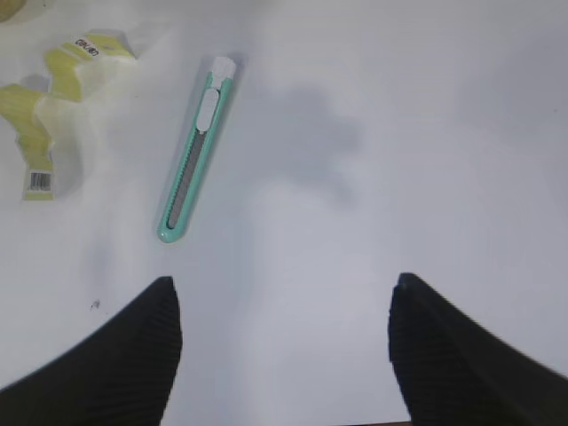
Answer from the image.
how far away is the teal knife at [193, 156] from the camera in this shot 28.5 centimetres.
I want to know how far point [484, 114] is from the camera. 28.5 centimetres.
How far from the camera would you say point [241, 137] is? 29.1 centimetres.
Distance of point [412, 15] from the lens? 28.4 centimetres.
